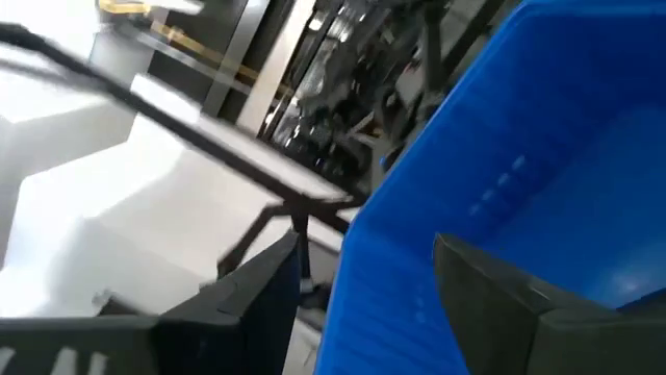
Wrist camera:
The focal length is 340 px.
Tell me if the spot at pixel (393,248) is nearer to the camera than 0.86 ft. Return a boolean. False
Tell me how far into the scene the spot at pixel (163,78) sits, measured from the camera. 11.6 ft.
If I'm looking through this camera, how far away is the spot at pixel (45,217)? 9.2 ft.
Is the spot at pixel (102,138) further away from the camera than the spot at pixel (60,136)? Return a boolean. True
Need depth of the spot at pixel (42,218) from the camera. 9.2 ft.
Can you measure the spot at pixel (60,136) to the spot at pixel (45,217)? 2.3 ft.
